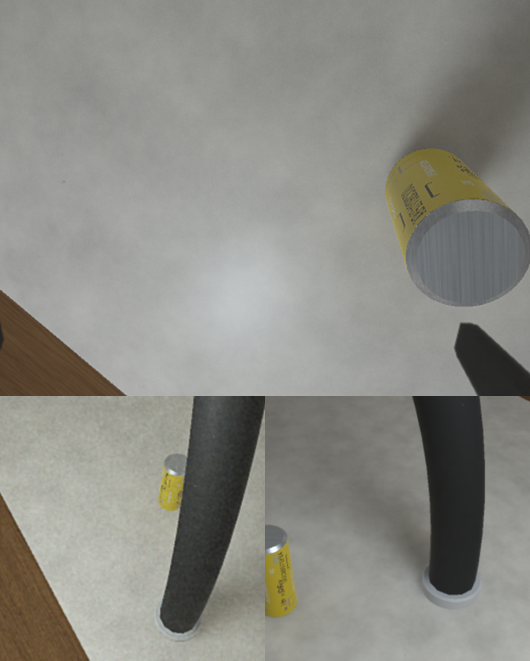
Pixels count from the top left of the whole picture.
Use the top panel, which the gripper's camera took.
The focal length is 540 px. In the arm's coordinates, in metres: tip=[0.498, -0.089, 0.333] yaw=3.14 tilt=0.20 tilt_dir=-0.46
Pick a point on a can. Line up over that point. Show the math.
Can: at (455, 230)
Where the gripper would land: (307, 119)
Offset right in the image ~ 0.074 m
Offset up in the image ~ -0.030 m
Image right, in the arm's axes = (cos(yaw), sin(yaw)) = (cos(3.14), sin(3.14)) = (-1.000, 0.002)
Image up, in the arm's axes = (-sin(yaw), cos(yaw)) = (-0.002, -1.000)
Move = offset right * image right + offset up * image up = 0.074 * (-1.000, 0.002) + (-0.030) * (-0.002, -1.000) = (-0.074, 0.030) m
Goal = tip + move = (0.498, -0.089) + (-0.074, 0.030) = (0.424, -0.059) m
Length of the move = sqrt((-0.074)**2 + 0.030**2) = 0.080 m
Lined up before the move (within 0.02 m)? 0.080 >= 0.02, so no
